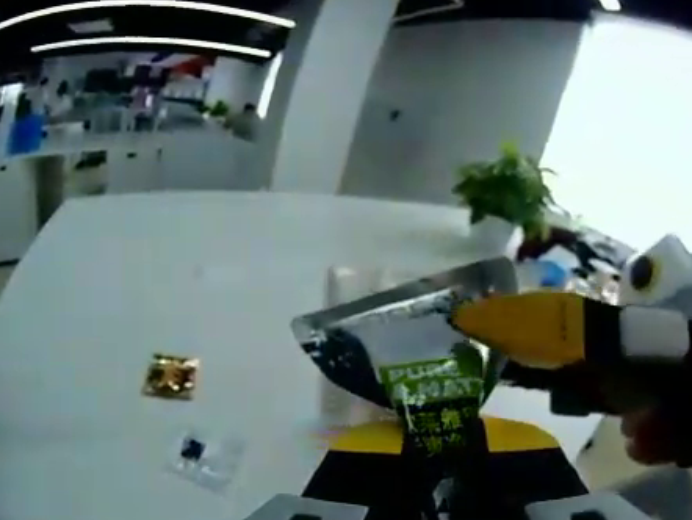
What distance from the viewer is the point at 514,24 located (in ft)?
6.74

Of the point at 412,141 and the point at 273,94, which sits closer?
the point at 273,94

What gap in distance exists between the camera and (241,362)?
0.38 m

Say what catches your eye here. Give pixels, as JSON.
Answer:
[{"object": "white table", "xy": [104, 299]}, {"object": "silver-and-green sachet", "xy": [409, 354]}]

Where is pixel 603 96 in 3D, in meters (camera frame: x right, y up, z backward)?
(1.713, 1.227, -1.610)

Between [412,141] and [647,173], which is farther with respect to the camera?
[412,141]

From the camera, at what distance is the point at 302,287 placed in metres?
0.58

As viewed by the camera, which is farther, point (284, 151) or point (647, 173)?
point (284, 151)

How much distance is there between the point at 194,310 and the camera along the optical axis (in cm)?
45.6

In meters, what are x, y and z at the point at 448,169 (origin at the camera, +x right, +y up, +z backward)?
(0.868, 0.799, -2.735)

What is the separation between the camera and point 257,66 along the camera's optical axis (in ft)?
13.78

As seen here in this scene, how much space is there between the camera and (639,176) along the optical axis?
1.49 meters

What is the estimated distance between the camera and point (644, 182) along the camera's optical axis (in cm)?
146.1

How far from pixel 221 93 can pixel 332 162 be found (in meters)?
2.59

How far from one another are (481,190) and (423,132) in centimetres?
215.0

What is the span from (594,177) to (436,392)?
242.9cm

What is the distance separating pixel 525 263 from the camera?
2.892 feet

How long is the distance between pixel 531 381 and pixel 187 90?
16.630ft
